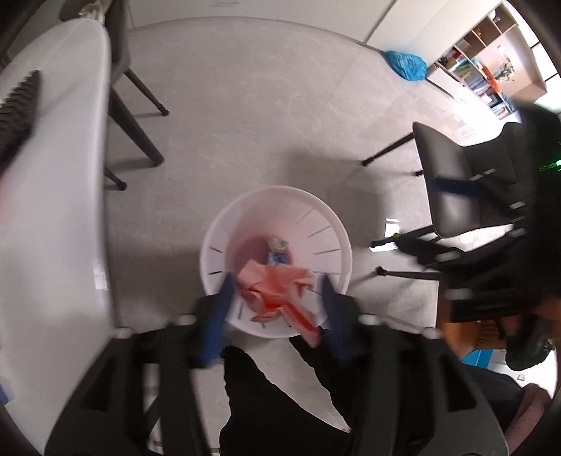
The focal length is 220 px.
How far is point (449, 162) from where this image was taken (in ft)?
1.999

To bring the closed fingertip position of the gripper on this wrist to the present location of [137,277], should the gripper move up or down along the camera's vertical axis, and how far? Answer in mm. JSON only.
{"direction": "down", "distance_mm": 164}

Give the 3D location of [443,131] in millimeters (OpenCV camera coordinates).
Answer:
(1472, -863, 1323)

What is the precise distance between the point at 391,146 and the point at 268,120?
1.922 ft

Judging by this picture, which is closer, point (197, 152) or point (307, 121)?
point (197, 152)

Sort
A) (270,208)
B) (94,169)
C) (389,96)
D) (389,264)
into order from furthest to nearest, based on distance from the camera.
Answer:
(389,96), (389,264), (270,208), (94,169)

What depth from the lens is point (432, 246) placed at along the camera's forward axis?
4.25 inches

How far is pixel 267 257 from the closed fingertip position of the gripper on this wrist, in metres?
0.430

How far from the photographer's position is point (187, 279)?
2.565 feet

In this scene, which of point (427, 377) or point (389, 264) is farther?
point (389, 264)

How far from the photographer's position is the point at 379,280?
95.6 cm

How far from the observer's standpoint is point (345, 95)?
1089mm

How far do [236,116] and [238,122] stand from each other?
4.0 cm

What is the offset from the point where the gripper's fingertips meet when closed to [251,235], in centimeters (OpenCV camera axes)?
(-6.2, -2.0, 41.6)

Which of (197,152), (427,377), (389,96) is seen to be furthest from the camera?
(389,96)

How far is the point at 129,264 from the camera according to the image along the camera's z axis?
741 mm

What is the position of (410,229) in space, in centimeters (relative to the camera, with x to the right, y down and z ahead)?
(74.9, 0.3, 104.0)

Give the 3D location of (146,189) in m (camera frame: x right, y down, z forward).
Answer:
(-0.555, -0.170, 0.795)

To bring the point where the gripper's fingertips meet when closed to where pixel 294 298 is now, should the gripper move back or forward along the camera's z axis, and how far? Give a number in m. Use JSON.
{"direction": "back", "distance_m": 0.022}

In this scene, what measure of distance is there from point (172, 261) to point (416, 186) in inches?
53.08

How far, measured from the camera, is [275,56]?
1.034 m

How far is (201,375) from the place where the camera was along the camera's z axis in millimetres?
731

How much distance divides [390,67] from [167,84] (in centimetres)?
174.8

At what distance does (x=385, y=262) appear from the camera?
0.976 meters

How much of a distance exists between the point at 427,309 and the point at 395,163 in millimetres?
894

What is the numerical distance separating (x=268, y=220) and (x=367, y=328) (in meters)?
0.419

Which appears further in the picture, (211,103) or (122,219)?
(211,103)
